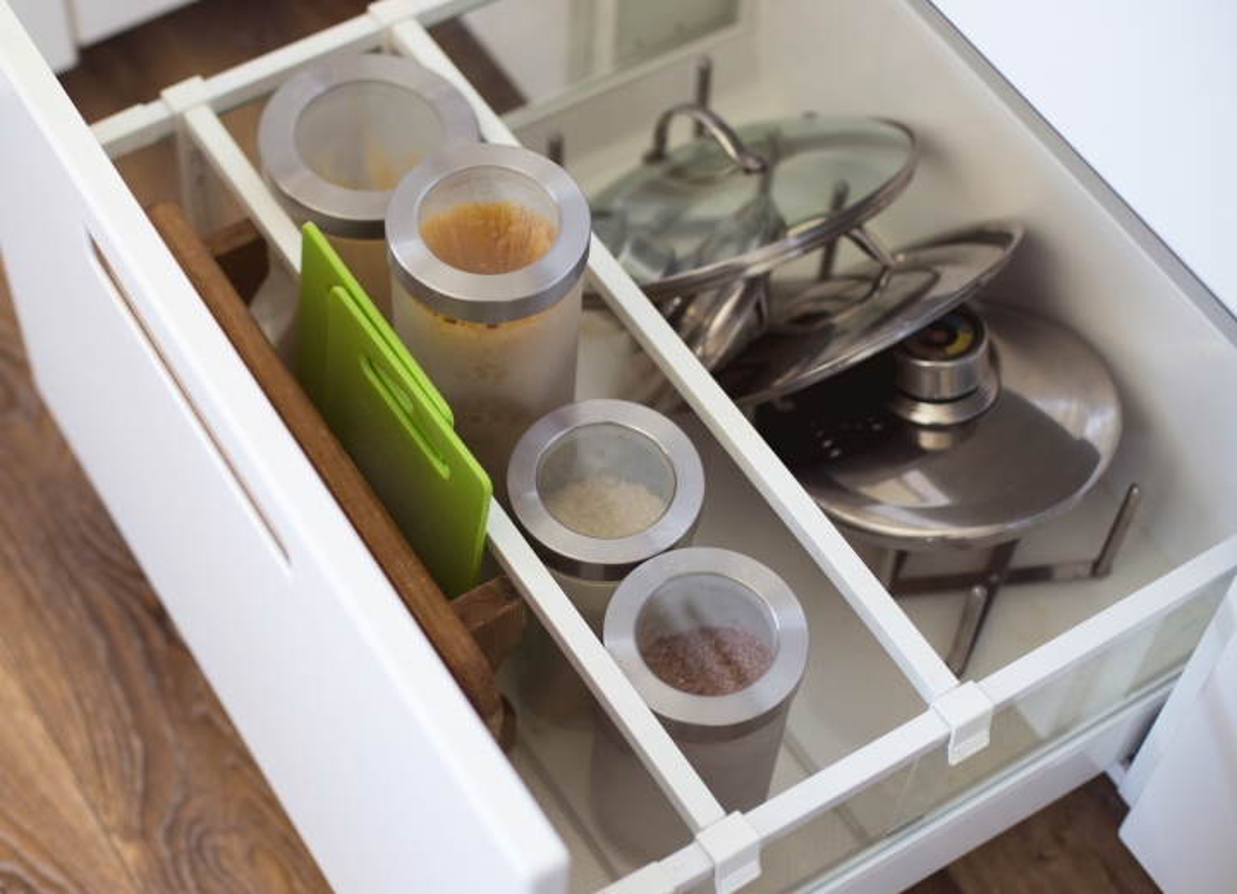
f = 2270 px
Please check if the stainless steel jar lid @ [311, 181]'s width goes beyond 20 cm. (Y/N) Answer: N
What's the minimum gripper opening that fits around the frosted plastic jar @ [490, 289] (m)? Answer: 0.087 m
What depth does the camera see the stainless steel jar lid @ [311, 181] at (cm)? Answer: 112.8 cm
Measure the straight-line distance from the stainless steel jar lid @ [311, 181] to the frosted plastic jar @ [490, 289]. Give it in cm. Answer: 15.4 cm
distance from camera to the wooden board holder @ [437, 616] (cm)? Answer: 99.4 cm
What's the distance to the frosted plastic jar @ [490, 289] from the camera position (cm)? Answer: 102.3 cm
